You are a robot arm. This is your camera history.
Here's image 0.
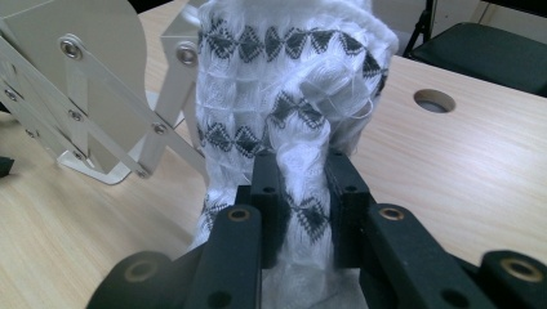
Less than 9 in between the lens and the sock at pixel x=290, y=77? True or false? True
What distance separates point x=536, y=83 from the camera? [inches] 30.8 in
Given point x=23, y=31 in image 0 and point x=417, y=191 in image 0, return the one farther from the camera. Point x=417, y=191 in image 0
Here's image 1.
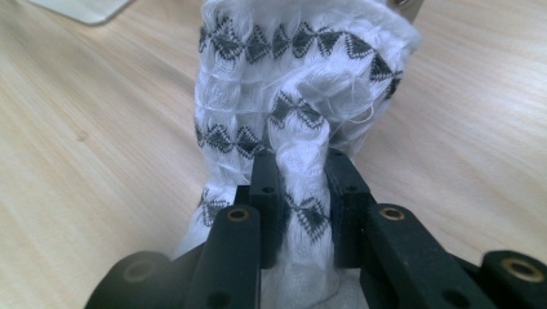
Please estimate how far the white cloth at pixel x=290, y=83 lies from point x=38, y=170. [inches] 5.1 in
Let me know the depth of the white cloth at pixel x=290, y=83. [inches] 3.6 in
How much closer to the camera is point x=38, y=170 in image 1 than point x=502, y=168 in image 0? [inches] 5.6 in
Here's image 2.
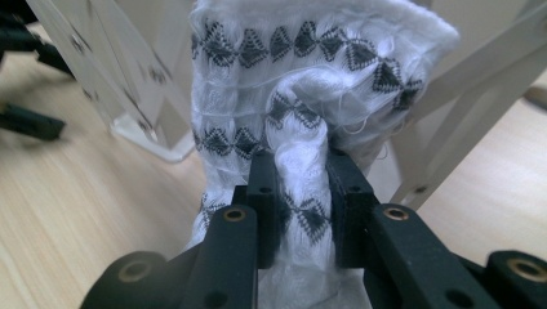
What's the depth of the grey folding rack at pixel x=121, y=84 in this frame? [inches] 6.9 in
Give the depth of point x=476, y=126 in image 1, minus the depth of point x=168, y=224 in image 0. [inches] -3.8 in
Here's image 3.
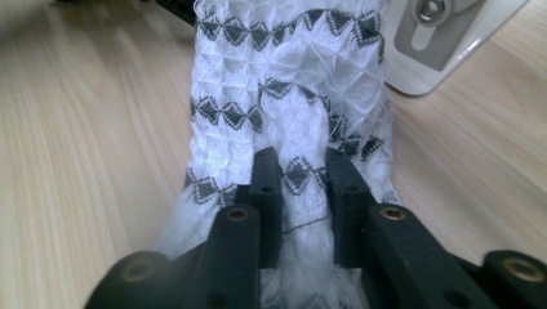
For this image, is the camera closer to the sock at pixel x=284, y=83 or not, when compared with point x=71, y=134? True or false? True
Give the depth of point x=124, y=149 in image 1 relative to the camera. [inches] 5.4 in
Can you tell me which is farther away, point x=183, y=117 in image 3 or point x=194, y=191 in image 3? Point x=183, y=117 in image 3
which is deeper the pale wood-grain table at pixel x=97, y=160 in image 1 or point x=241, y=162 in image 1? The pale wood-grain table at pixel x=97, y=160 in image 1
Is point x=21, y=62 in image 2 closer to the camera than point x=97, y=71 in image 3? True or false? False
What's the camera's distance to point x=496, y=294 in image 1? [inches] 2.2 in
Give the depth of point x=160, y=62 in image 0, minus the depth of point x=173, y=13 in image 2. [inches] 11.8 in
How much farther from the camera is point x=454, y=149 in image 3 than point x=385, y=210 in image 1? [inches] 1.9 in
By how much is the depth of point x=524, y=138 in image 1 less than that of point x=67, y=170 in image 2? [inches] 3.5 in
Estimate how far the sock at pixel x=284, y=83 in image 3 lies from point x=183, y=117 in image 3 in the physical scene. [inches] 2.7 in
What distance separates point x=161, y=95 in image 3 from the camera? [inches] 5.9 in
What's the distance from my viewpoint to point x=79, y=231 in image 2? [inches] 7.7 in
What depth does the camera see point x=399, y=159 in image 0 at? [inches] 11.2 in
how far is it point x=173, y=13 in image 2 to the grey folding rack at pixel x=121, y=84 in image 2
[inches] 3.2 in
